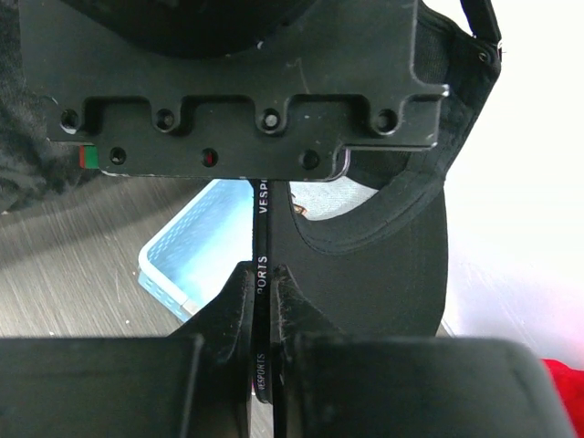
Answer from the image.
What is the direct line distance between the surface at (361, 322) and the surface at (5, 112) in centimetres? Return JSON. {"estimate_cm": 29.6}
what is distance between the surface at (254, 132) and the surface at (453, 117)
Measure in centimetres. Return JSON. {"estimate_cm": 22.5}
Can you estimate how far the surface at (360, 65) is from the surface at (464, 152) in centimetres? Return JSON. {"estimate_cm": 51.7}
